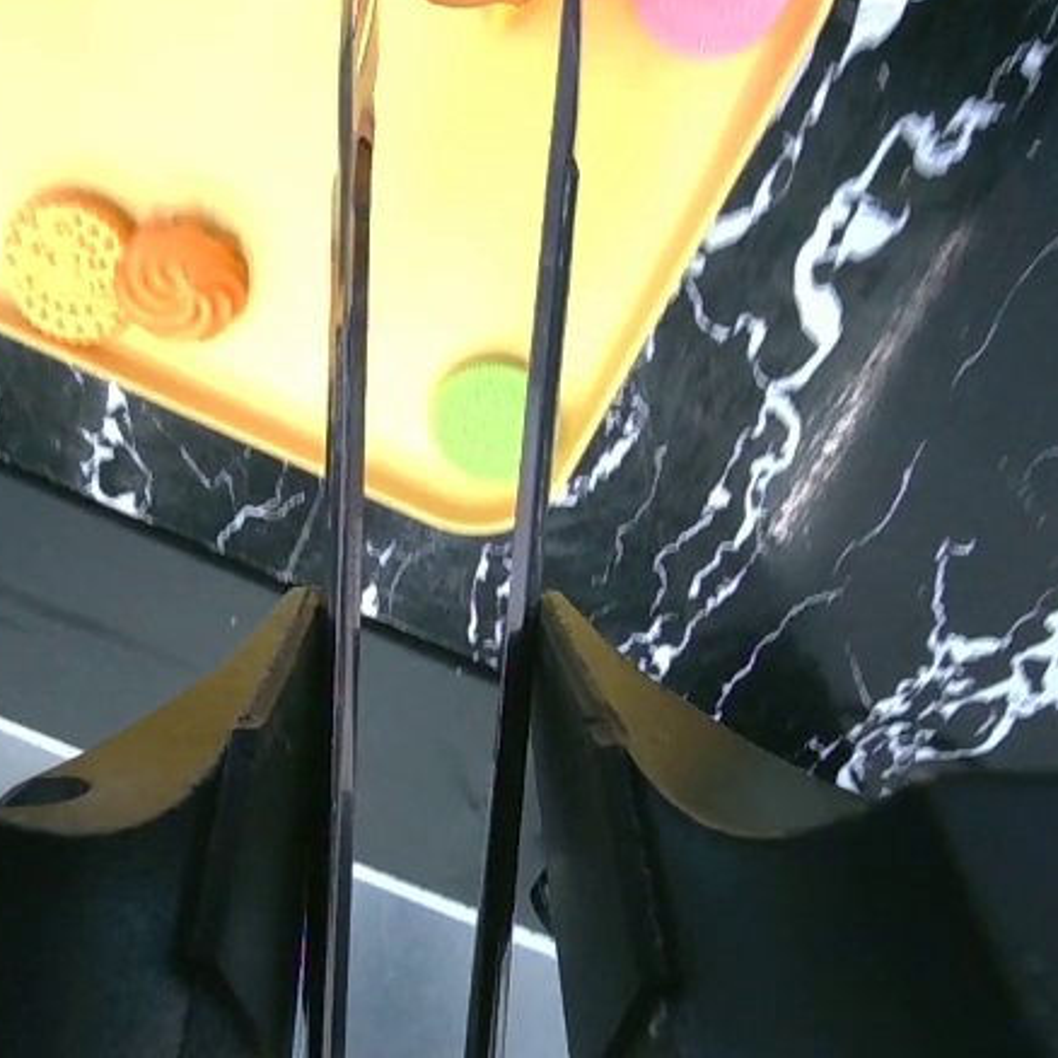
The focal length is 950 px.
Operator: Quick check: width of the orange cookie at pixel x=66, y=237? Use a full sentence.
Robot: The width across the orange cookie at pixel x=66, y=237 works out to 3.7 cm.
